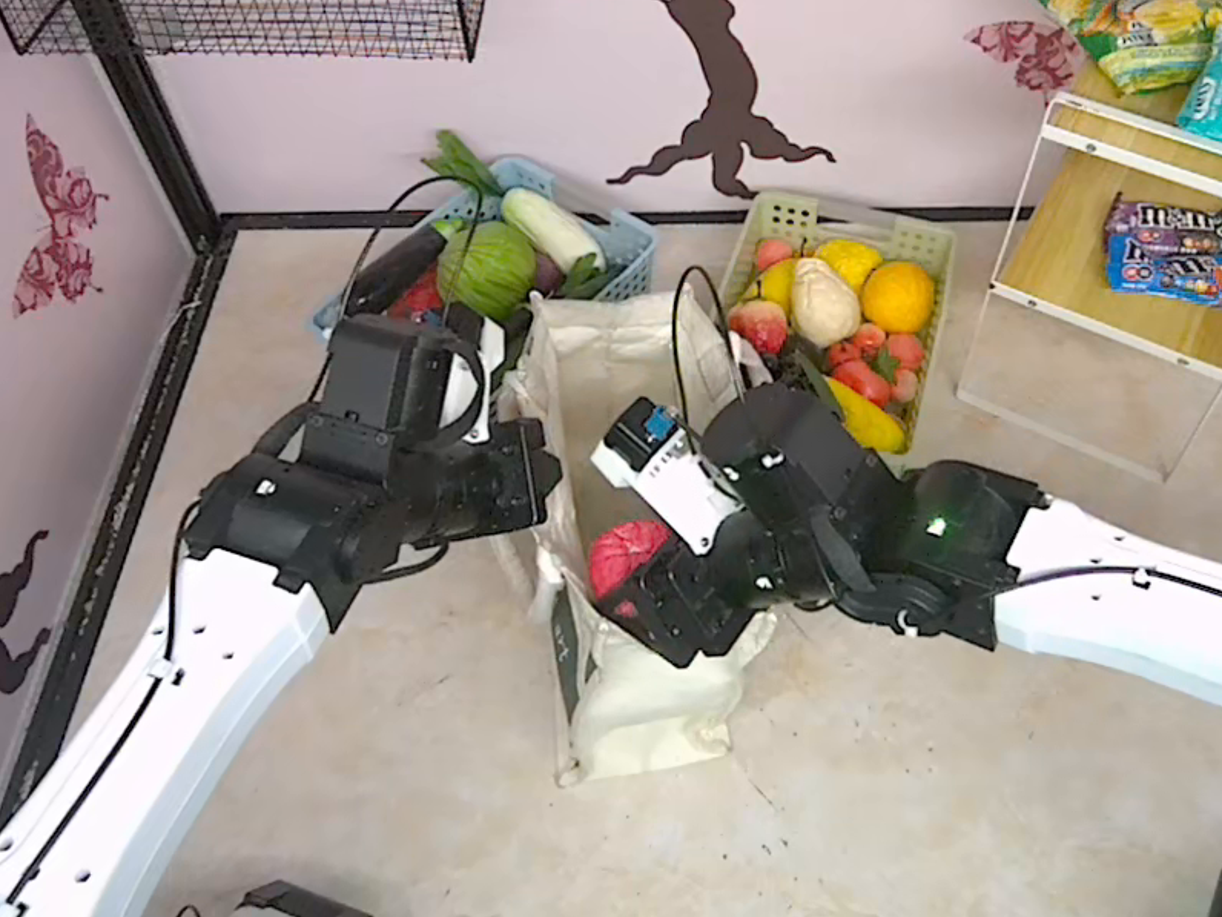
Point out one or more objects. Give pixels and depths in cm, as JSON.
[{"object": "green yellow snack bag", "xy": [1139, 20], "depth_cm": 86.1}, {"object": "white daikon radish", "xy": [565, 238], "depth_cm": 115.3}, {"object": "white wooden shelf rack", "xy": [1202, 139], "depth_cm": 78.2}]
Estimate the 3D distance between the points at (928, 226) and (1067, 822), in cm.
55.5
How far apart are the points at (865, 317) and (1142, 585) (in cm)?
61.0
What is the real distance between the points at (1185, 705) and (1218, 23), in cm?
54.2
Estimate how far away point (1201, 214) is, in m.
0.981
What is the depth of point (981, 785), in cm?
86.0
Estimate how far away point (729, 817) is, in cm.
84.0
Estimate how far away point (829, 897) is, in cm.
80.7
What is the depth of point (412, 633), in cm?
93.2
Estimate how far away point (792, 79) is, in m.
1.162
